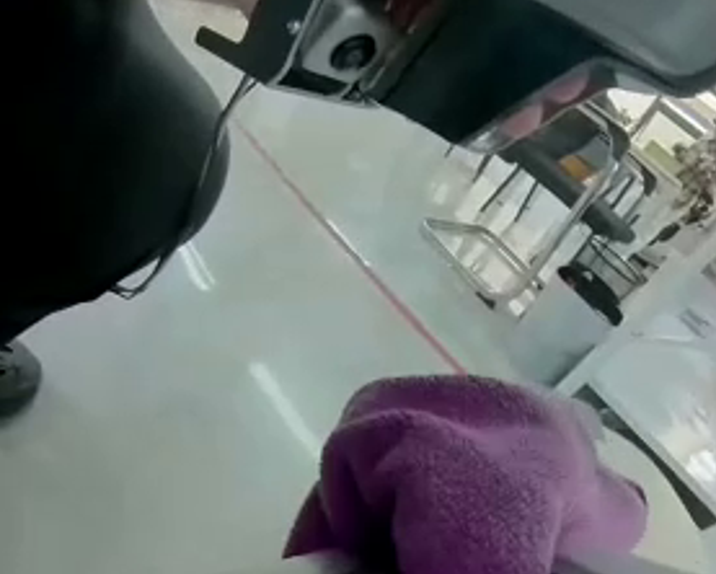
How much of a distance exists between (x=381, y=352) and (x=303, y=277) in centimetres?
25.2

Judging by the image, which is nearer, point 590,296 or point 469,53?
point 469,53

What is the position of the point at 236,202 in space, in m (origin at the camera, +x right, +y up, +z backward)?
(-0.317, 0.218, -1.059)

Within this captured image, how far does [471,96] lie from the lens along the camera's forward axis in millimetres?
134

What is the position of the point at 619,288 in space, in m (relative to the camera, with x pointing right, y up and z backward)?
(0.795, 0.018, -1.029)

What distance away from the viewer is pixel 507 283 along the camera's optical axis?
136.6cm

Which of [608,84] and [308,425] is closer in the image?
[608,84]

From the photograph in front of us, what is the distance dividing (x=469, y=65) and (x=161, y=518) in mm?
540

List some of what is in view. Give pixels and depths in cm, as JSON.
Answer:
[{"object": "cloth", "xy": [451, 523], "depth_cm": 7.1}]

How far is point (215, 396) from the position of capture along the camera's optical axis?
1.965ft

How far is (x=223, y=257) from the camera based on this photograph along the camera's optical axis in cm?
86.9

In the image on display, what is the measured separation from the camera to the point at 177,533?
420 mm

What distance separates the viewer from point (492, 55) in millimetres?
120

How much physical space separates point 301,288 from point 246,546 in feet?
1.788

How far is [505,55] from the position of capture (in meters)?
0.117

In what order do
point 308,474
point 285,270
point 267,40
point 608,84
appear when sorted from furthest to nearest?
1. point 285,270
2. point 308,474
3. point 267,40
4. point 608,84

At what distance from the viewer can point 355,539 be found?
88mm

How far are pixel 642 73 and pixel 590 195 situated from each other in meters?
0.982
